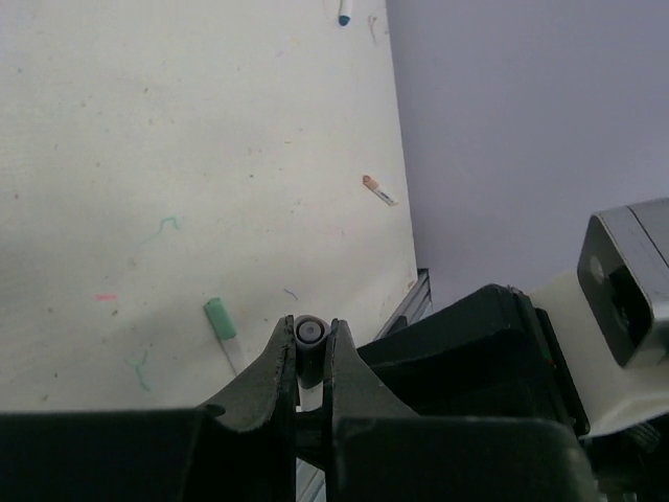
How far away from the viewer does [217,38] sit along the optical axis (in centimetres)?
30.7

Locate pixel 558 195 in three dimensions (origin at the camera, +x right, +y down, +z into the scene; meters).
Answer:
(0.379, -0.103, 0.706)

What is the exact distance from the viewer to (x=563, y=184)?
0.697 metres

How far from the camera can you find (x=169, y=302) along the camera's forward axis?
25.7 centimetres

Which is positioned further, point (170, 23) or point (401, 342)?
point (170, 23)

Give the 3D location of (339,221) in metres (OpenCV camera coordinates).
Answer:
(-0.002, -0.040, 0.487)

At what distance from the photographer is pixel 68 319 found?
200 mm

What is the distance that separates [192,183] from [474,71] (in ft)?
1.986

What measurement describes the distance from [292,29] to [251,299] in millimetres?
273

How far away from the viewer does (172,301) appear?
0.848 ft

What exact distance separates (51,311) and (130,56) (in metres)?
0.150

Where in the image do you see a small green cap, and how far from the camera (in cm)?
(217, 315), 28.9 cm

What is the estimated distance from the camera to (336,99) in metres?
0.492

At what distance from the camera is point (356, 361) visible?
100 millimetres

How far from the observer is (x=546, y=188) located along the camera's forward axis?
711 mm

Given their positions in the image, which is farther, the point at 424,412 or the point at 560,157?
the point at 560,157

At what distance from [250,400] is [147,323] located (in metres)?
0.192
